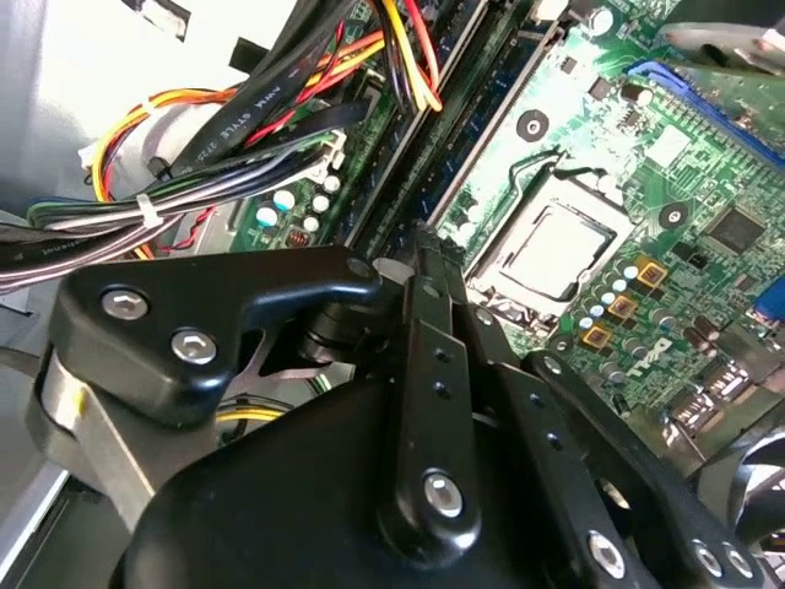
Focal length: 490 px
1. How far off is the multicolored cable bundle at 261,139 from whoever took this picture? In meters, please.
0.124
